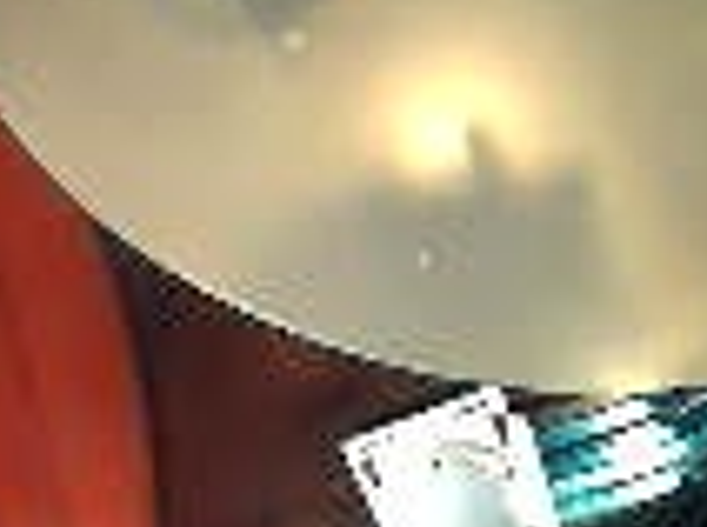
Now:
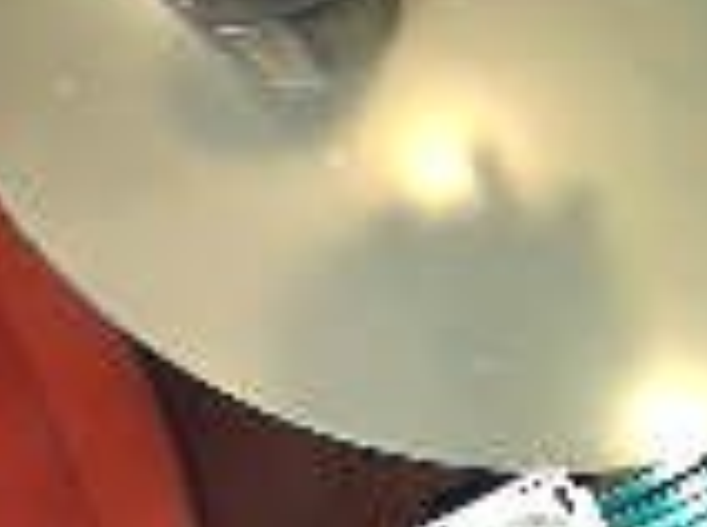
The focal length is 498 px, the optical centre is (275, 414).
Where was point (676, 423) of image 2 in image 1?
[621, 358]
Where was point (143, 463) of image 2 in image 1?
[103, 380]
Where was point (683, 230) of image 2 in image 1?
[646, 163]
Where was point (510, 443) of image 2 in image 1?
[452, 346]
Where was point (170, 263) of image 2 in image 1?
[131, 140]
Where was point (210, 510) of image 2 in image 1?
[166, 437]
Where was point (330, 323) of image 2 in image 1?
[279, 210]
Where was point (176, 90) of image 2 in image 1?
out of view
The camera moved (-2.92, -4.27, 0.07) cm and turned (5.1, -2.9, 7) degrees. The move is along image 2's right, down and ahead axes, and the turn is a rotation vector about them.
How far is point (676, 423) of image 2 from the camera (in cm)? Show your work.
Match in image 1: (621, 358)
Lens distortion: too large to triangulate
Estimated depth ≈ 25.7 cm
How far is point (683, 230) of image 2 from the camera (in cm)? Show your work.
Match in image 1: (646, 163)
Lens distortion: too large to triangulate
Estimated depth ≈ 22.6 cm
